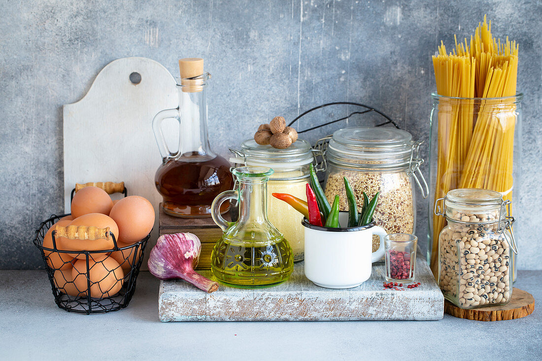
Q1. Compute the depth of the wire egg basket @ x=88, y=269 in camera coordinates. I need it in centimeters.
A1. 72.1 cm.

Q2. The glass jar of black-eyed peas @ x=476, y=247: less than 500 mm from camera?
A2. No.

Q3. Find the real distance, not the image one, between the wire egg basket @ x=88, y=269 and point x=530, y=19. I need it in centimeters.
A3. 51.9 cm.

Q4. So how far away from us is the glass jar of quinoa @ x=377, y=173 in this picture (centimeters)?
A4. 76.6 cm.

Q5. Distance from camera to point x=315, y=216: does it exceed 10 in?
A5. Yes.

